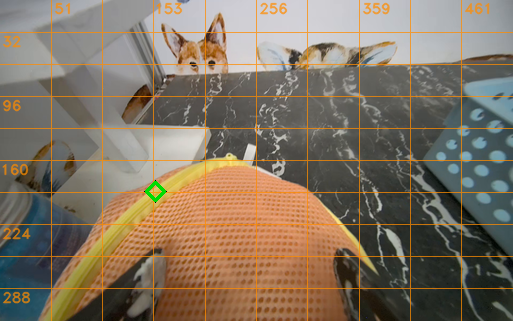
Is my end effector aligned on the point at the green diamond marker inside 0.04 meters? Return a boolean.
False

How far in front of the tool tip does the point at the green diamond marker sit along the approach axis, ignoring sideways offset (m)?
0.036 meters.

